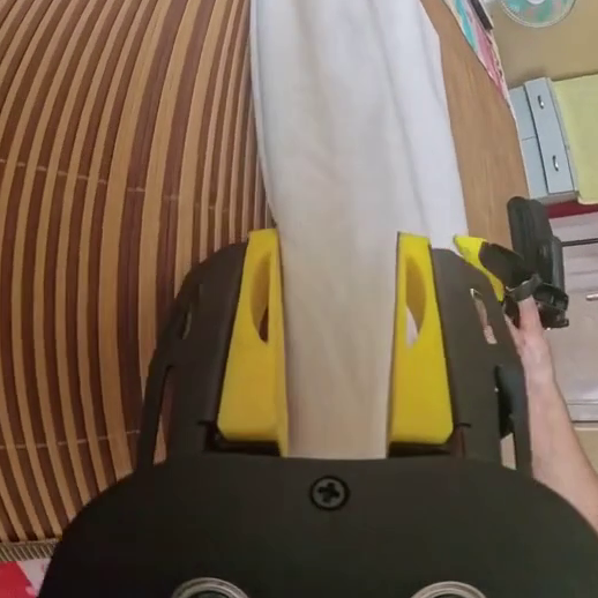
Input: Does the camera see pixel (134, 255) from a shorter distance than pixel (588, 30)?
Output: Yes
Input: Which of pixel (69, 88) and pixel (557, 72) is at the front, depth-wise?
Output: Pixel (69, 88)
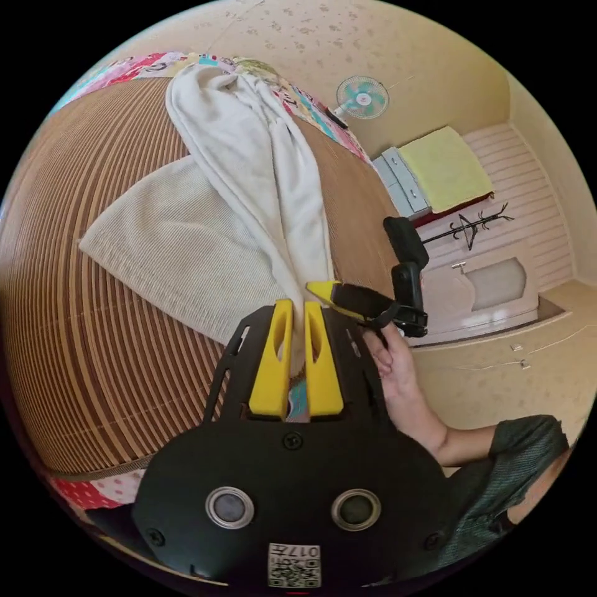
Input: Does the camera see pixel (178, 348) from a shorter distance than pixel (412, 250)?
Output: Yes
Input: Which of pixel (387, 265) and pixel (197, 362) is at the front, depth-wise?
Output: Pixel (197, 362)
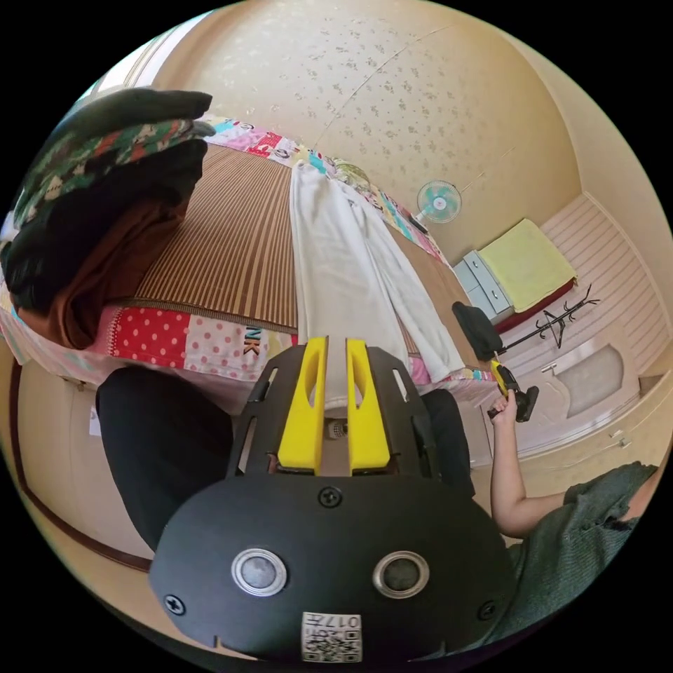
Input: Does the camera see pixel (266, 306) from a shorter distance than pixel (484, 191)?
Output: Yes
